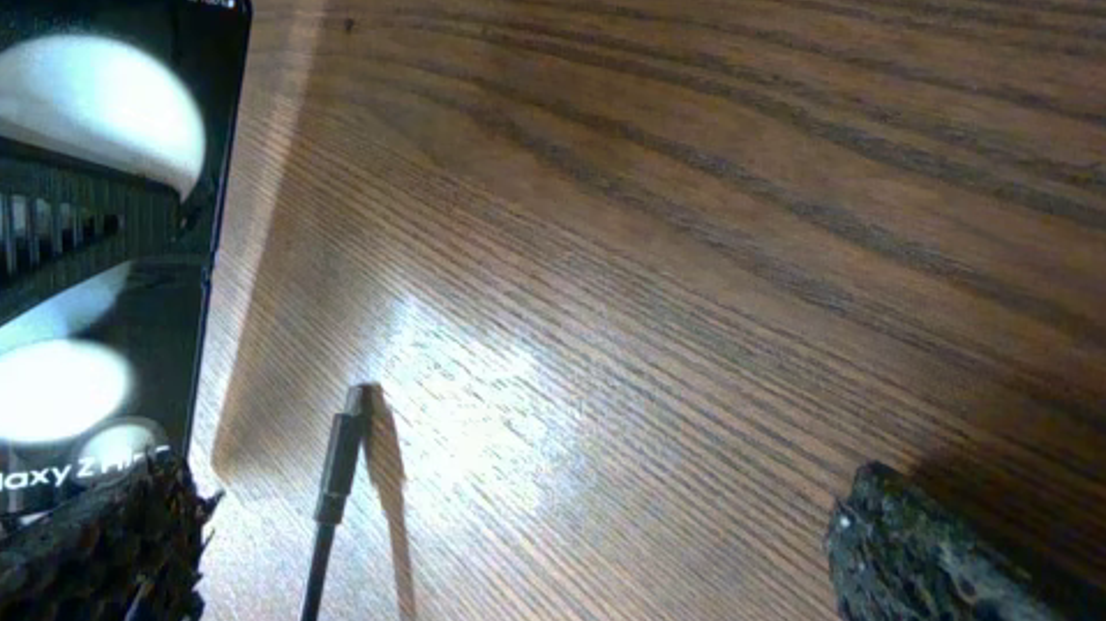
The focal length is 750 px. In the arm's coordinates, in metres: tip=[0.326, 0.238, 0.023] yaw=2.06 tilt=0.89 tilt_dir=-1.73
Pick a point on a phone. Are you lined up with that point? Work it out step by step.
Phone: pixel (75, 42)
Spot straight below the gripper: (680, 448)
Error right in the image ≈ -0.130 m
Error up in the image ≈ 0.081 m
Image right, in the arm's axes = (cos(yaw), sin(yaw)) = (cos(2.06), sin(2.06)) = (-0.470, 0.883)
Image up, in the arm's axes = (-sin(yaw), cos(yaw)) = (-0.883, -0.470)
Move = error right × image right + error up × image up = -0.130 × (-0.470, 0.883) + 0.081 × (-0.883, -0.470) = (-0.010, -0.153) m
Target = tip + move = (0.326, 0.238) + (-0.010, -0.153) = (0.316, 0.085) m
Length of the move = √((-0.010)² + (-0.153)²) = 0.153 m
Lined up (within 0.02 m)? 0.153 ≥ 0.02, so no
